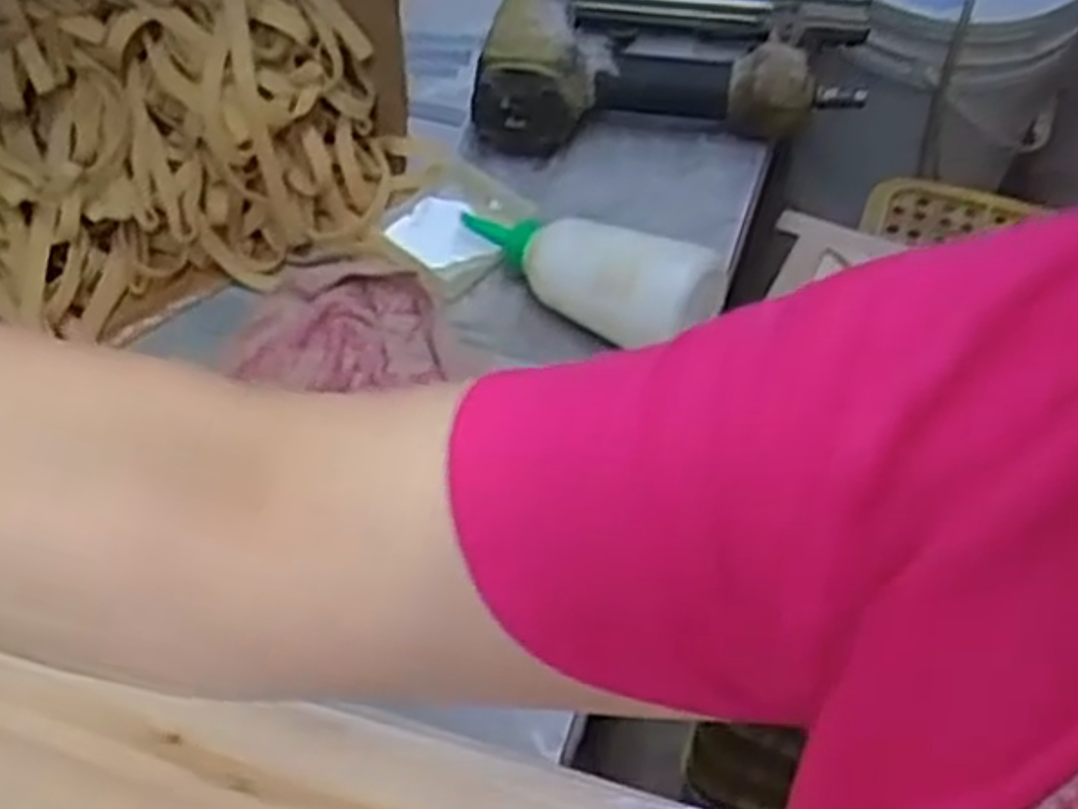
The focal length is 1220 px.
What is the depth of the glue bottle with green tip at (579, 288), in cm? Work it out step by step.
Edges: (461, 222), (726, 281)
Physical size ≈ 14.8 cm
Size in the image = sqrt((726 - 461)^2 + (281 - 222)^2) = 271 px
Distance = focal length * physical size / size in the image = 1220 * 14.8 / 271 = 66.6 cm
